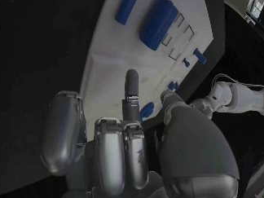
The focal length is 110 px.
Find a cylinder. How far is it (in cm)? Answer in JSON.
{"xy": [159, 23], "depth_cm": 13.2}
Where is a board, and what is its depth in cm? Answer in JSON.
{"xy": [111, 53], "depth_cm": 15.2}
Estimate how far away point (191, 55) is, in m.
0.31
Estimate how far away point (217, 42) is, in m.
0.40
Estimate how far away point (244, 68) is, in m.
1.01
